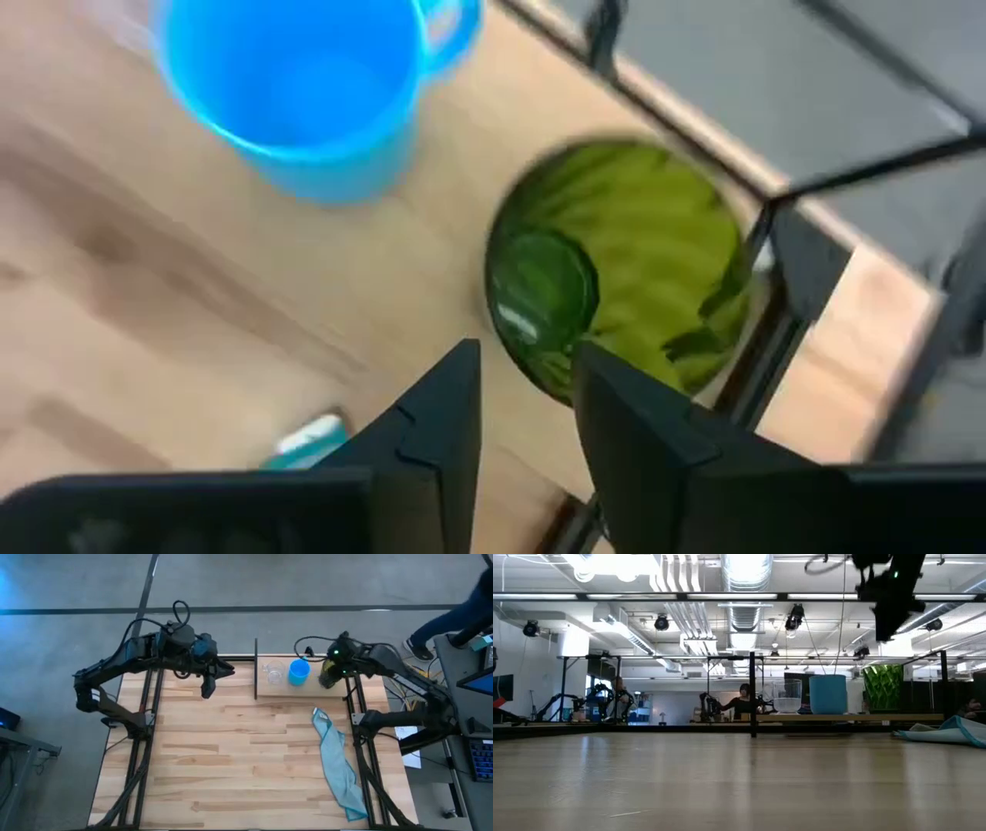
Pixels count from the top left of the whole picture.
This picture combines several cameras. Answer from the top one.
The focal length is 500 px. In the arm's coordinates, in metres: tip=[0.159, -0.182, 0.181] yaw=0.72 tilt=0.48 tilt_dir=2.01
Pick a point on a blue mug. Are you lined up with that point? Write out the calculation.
Blue mug: pixel (291, 85)
Where the gripper would land: (467, 340)
Offset right in the picture: about -0.086 m
Offset up in the picture: about 0.121 m
Picture right, in the arm's axes = (cos(yaw), sin(yaw)) = (cos(0.72), sin(0.72)) = (0.752, 0.659)
Picture up, in the arm's axes = (-sin(yaw), cos(yaw)) = (-0.659, 0.752)
Move = offset right * picture right + offset up * picture up = -0.086 * (0.752, 0.659) + 0.121 * (-0.659, 0.752) = (-0.144, 0.034) m
Goal = tip + move = (0.159, -0.182) + (-0.144, 0.034) = (0.015, -0.148) m
Distance to move = sqrt((-0.144)^2 + 0.034^2) = 0.148 m
Lined up (within 0.02 m)? 0.148 >= 0.02, so no
